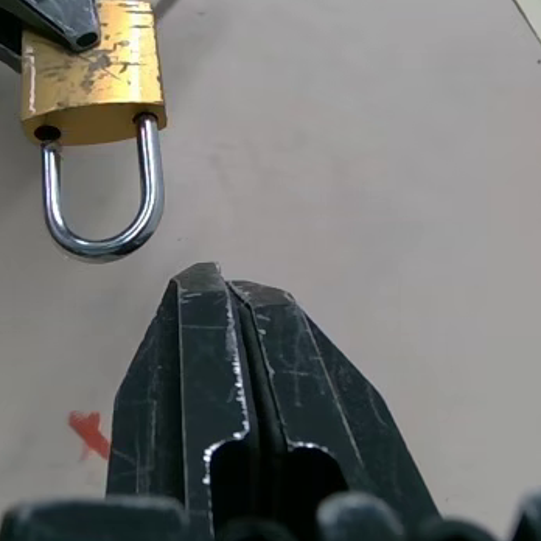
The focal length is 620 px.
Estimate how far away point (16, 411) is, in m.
0.16
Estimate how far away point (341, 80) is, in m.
0.26
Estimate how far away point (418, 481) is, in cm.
6.0
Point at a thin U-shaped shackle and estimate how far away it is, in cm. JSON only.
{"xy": [117, 246], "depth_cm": 12.3}
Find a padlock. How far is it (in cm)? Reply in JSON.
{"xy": [92, 97], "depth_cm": 11.3}
